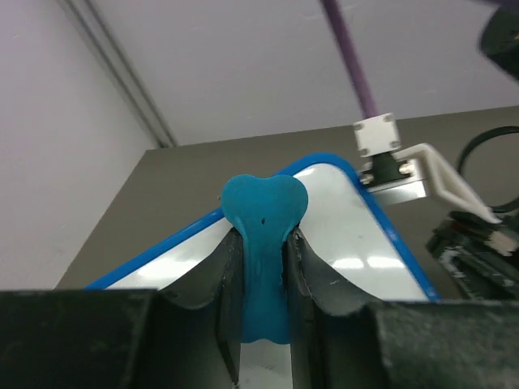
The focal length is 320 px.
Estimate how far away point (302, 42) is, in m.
0.41
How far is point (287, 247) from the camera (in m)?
0.12
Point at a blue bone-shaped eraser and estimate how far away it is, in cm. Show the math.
Pixel: (263, 208)
Opposite edges: (264, 178), (264, 338)
Span in pixels = 338 - 178 = 160 px
Real span ≈ 6.2 cm
Depth = focal length × real span / span in pixels = 320 × 6.2 / 160 = 12.4 cm
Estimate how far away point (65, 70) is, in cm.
41.4
